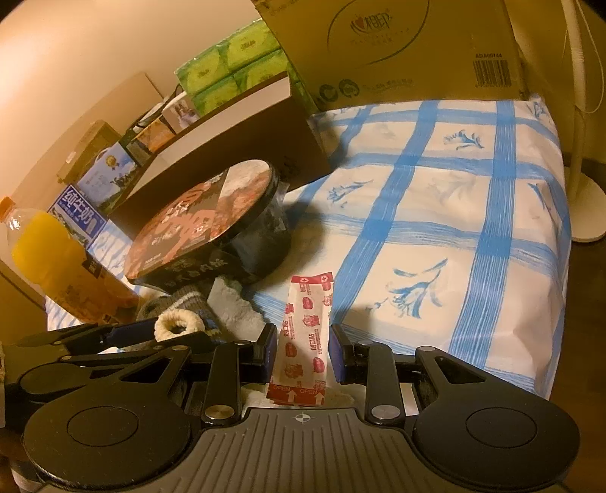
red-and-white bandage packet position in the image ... (305, 330)
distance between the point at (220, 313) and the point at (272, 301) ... 2.0 inches.
